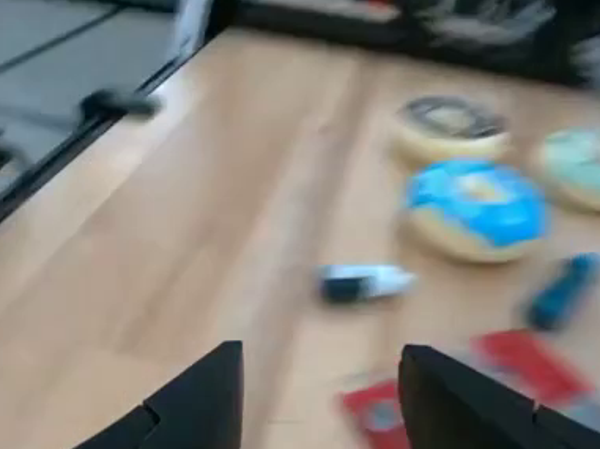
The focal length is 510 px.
Input: Compute the distance between the fingertips and the small bottle at pixel (x=353, y=284). I need it in cm.
Output: ~15.5 cm.
